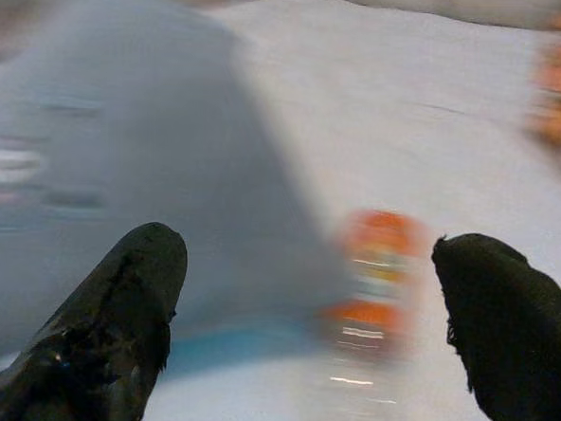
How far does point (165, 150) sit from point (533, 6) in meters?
0.980

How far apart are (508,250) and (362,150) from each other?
40.9 cm

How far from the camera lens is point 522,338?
6.8cm

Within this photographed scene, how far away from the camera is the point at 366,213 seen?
39.4cm

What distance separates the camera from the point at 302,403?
262 millimetres

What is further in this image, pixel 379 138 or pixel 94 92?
pixel 379 138

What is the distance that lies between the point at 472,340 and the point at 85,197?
211 mm

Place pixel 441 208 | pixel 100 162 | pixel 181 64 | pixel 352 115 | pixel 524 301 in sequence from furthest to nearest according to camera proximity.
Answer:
pixel 352 115 > pixel 441 208 > pixel 181 64 > pixel 100 162 > pixel 524 301

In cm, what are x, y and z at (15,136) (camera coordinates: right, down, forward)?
(-17.0, -4.8, 24.6)

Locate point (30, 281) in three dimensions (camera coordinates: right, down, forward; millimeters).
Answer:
(-136, 38, 208)

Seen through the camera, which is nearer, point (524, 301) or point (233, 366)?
point (524, 301)

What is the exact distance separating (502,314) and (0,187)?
10.19 inches

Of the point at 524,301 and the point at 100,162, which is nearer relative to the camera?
the point at 524,301

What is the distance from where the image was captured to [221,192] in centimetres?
23.8

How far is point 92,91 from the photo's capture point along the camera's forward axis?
0.877ft

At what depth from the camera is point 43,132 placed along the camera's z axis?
0.244 meters

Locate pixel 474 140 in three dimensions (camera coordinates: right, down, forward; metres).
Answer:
(0.258, -0.093, 0.508)

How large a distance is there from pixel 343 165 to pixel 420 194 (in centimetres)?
9.4

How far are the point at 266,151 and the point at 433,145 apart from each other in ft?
1.025

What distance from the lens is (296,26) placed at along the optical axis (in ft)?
2.658

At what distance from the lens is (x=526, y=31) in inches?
33.15

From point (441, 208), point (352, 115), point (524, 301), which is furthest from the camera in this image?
point (352, 115)

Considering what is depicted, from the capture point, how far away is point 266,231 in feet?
0.799
